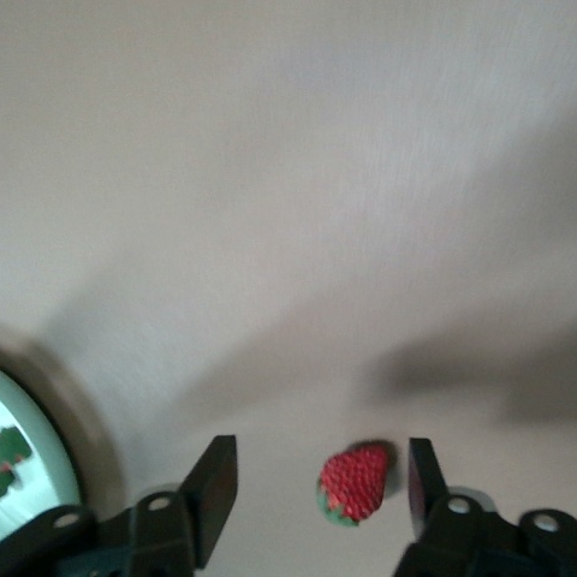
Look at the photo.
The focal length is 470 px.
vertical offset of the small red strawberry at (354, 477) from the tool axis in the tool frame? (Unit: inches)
1.1 down
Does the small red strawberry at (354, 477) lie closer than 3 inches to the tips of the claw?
Yes.
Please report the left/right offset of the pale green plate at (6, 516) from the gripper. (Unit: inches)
11.3 to the left
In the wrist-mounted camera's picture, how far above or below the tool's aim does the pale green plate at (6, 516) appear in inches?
6.3 down
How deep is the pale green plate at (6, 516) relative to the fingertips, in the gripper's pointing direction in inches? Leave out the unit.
8.6
